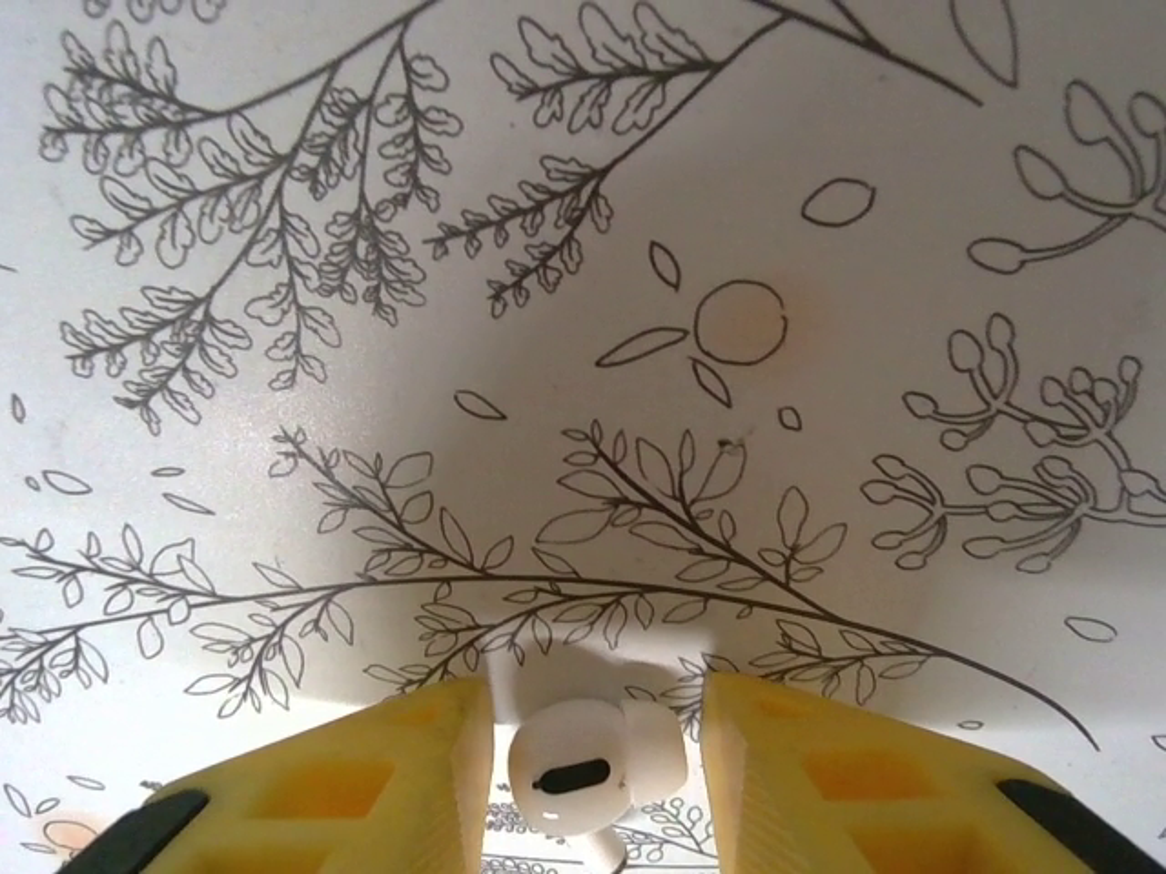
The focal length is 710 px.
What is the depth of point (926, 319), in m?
0.07
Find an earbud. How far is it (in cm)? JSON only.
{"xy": [593, 760], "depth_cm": 8.4}
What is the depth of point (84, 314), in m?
0.07
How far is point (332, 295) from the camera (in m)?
0.07
